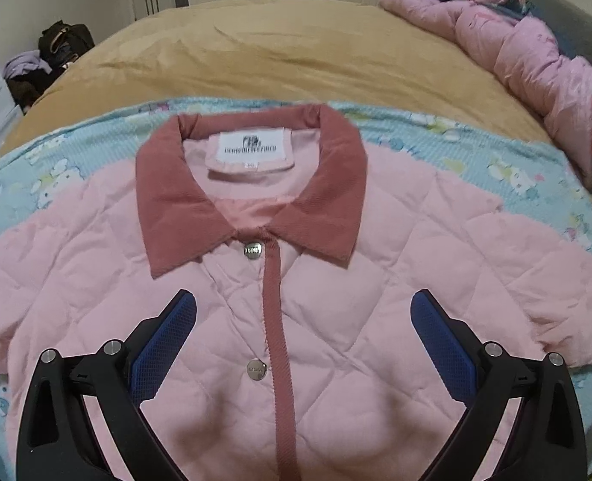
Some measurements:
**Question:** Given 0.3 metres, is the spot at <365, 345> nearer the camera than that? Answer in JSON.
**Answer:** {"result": true}

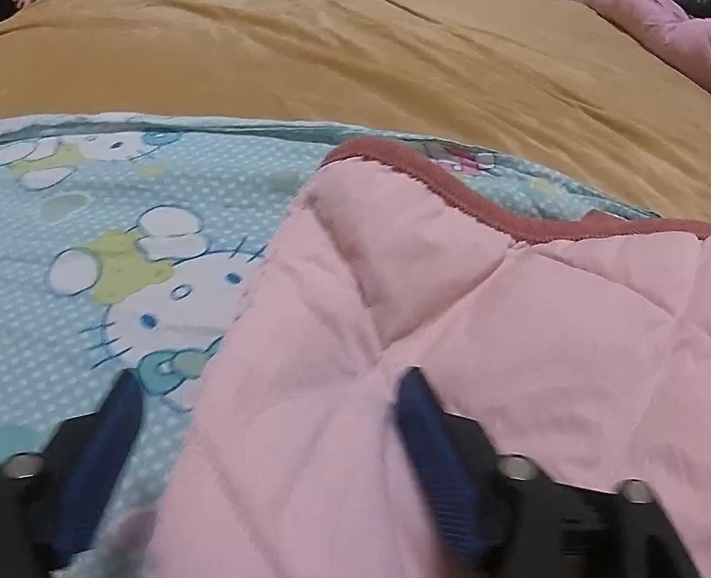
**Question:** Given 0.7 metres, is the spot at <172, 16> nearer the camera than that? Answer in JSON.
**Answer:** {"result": true}

